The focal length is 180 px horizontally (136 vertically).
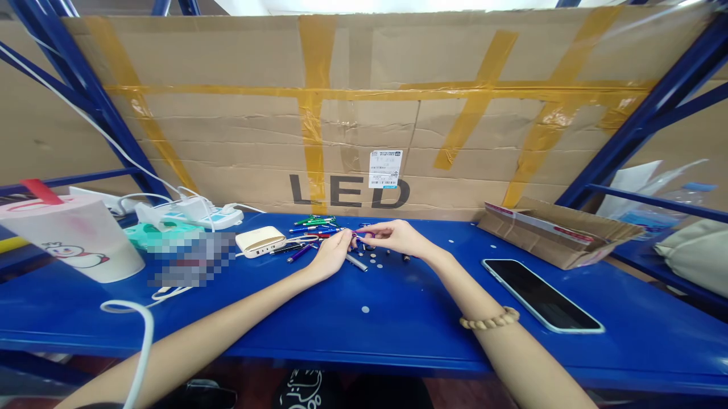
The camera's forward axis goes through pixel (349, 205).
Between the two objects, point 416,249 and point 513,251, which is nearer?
point 416,249

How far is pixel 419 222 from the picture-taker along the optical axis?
534 millimetres

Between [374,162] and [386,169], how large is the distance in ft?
0.125

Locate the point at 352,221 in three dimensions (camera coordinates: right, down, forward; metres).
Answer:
(0.010, 0.061, 0.522)

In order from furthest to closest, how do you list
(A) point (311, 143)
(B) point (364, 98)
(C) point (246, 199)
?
1. (C) point (246, 199)
2. (A) point (311, 143)
3. (B) point (364, 98)

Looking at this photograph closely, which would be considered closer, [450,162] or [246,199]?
[450,162]

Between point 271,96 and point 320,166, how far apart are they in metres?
0.210

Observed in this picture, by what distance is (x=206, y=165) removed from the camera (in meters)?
0.480

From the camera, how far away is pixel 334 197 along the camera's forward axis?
52.0 centimetres

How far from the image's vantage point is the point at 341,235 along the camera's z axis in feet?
1.025

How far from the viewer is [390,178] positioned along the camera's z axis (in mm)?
471

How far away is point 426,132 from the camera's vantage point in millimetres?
392

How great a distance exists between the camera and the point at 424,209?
1.701 ft

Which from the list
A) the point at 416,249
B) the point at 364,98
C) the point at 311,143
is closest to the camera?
the point at 416,249

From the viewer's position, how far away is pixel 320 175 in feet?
1.582

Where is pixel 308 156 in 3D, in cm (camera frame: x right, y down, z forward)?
(-10.4, -16.2, 44.9)

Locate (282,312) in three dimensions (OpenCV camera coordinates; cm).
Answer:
(-9.0, 19.1, 24.2)

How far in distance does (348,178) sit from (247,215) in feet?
1.123

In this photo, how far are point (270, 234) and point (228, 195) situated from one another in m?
0.264

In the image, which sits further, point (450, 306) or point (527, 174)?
point (527, 174)

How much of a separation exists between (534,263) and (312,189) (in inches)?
21.94

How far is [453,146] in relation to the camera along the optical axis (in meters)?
0.408

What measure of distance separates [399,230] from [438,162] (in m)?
0.272
